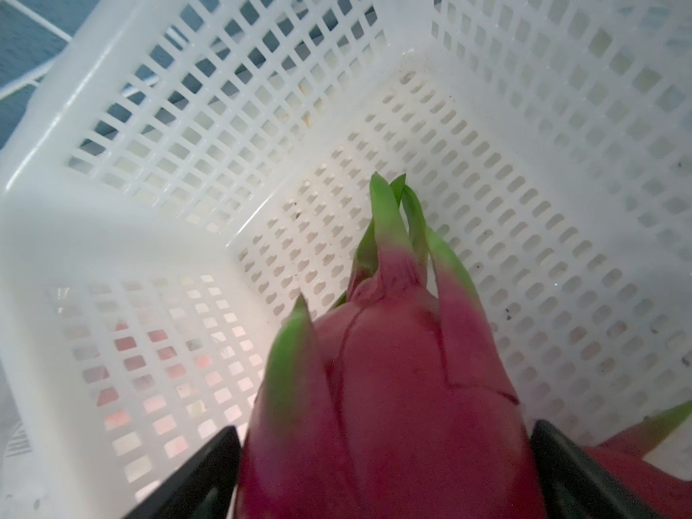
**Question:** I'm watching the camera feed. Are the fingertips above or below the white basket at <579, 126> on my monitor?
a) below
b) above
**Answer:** a)

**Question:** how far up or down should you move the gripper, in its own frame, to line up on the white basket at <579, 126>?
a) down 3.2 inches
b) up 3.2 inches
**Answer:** b)

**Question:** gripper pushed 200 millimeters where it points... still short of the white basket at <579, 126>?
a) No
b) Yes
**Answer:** a)

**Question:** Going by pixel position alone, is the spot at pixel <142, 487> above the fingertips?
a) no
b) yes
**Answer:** a)

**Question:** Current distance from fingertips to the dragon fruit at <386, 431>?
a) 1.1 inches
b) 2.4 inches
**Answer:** a)

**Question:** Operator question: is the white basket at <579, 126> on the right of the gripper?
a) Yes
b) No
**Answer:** a)

